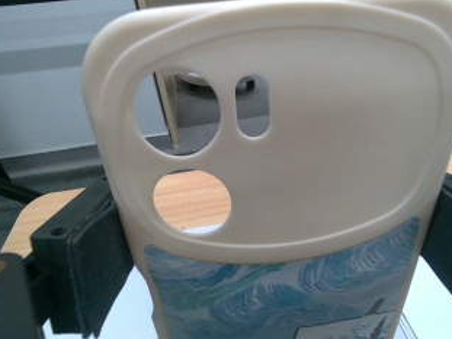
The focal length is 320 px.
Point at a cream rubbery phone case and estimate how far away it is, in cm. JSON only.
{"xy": [284, 170], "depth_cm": 6.9}
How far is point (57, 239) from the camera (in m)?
0.061
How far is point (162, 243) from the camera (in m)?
0.074
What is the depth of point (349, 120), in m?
0.063
